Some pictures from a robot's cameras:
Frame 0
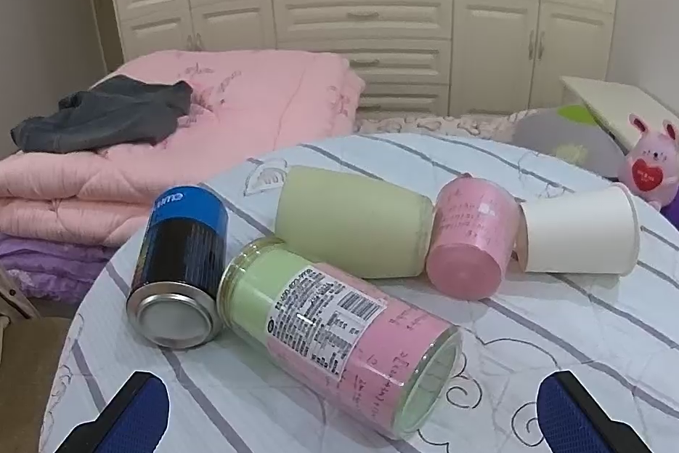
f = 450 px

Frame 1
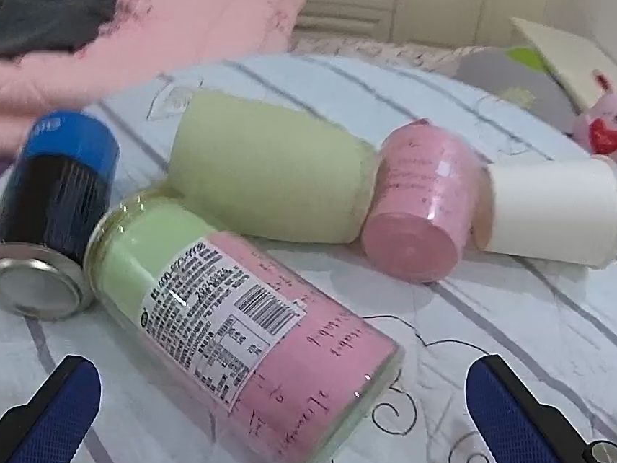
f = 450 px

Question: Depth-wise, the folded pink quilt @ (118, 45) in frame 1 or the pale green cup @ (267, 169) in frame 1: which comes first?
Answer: The pale green cup

